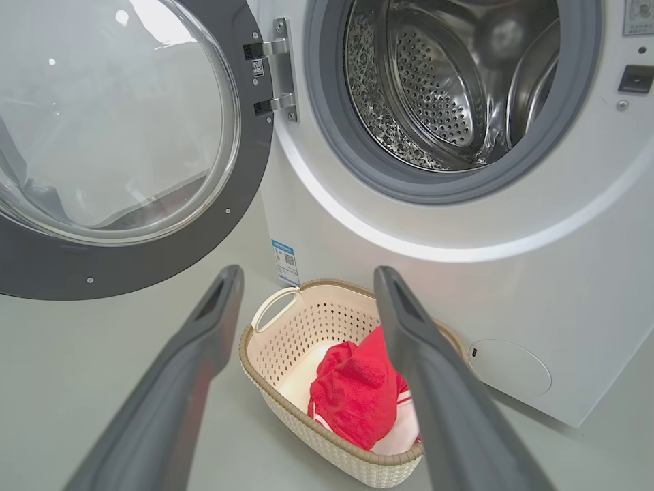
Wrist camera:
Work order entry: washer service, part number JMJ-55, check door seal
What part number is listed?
The part number listed is JMJ-55.
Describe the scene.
A white front-loading washing machine stands with its door swung open, showing an empty-looking metal drum. Below it on the pale floor is a beige basket holding red and whitish fabric. Two dark gripper fingers reach in from the bottom of the view.
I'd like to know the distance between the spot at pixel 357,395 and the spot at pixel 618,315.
The direct distance between the spot at pixel 357,395 and the spot at pixel 618,315 works out to 28.3 cm.
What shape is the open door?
Round
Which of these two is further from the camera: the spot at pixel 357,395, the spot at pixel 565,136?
Between the spot at pixel 357,395 and the spot at pixel 565,136, the more distant from the lens is the spot at pixel 357,395.
